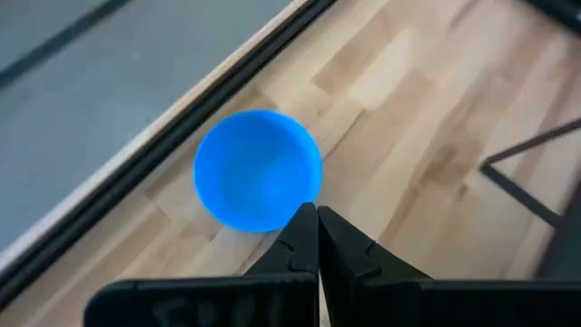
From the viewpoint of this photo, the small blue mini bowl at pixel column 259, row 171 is 0.322 m away.
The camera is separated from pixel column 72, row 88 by 1.218 m.
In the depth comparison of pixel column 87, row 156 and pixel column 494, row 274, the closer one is pixel column 494, row 274.
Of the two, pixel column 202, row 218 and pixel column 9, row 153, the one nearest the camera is pixel column 202, row 218.
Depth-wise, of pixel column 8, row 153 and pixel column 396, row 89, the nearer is pixel column 396, row 89.
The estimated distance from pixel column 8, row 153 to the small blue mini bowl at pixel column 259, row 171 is 1.322 m.
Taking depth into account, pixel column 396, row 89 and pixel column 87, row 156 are 1.211 m apart.
